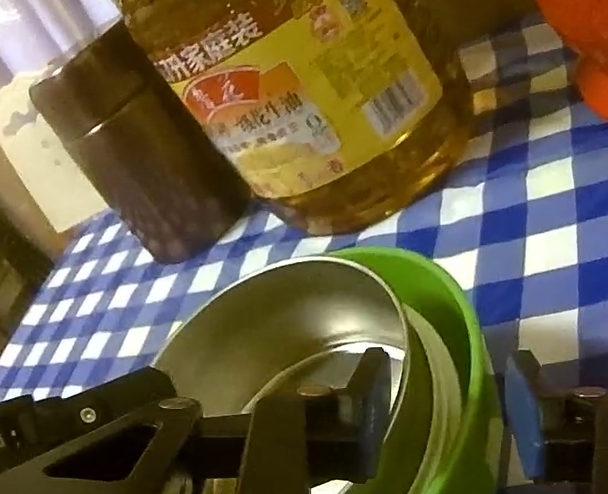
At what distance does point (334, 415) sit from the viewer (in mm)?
101

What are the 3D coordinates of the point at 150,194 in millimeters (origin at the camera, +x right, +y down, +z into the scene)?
(-129, -42, 508)

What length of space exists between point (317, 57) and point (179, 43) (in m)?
0.080

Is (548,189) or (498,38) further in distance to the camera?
(498,38)

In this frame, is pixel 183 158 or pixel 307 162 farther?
pixel 183 158

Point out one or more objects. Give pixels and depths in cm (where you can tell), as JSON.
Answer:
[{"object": "green bowl", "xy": [449, 305]}, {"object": "steel bowl", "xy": [291, 322], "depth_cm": 21.9}]

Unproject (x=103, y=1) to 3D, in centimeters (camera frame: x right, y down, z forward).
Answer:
(-54.2, -60.8, 146.3)

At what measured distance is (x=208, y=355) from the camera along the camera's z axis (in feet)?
0.692

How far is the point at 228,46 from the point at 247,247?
18.7cm

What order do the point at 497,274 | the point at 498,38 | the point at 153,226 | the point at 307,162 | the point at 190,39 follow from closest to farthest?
the point at 497,274 < the point at 190,39 < the point at 307,162 < the point at 498,38 < the point at 153,226

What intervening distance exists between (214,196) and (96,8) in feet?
3.941

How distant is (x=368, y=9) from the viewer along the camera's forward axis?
0.328 metres

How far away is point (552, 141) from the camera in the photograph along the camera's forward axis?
0.346 m

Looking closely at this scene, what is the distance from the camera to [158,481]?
0.246 ft

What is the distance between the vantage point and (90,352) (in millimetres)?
509

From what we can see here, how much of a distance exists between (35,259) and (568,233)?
2.316 metres

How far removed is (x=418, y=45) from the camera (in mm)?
354

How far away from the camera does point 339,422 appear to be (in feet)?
0.327
